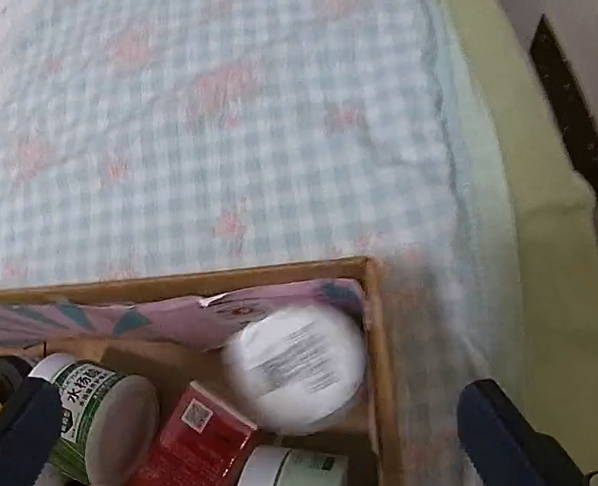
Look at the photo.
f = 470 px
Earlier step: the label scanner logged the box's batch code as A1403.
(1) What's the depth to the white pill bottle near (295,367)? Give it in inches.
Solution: 6.0 inches
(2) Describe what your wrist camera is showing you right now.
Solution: An open cardboard box holding several containers and a red carton sits on a pale blue and white checked fabric with pink flowers. Dark gripper fingers show at the lower left and right edges, and a plain yellow-green fabric runs along the right side.
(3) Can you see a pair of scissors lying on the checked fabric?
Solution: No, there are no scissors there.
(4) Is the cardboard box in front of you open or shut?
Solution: The cardboard box is open at the top.
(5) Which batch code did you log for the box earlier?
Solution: The batch code logged for the box was A1403.
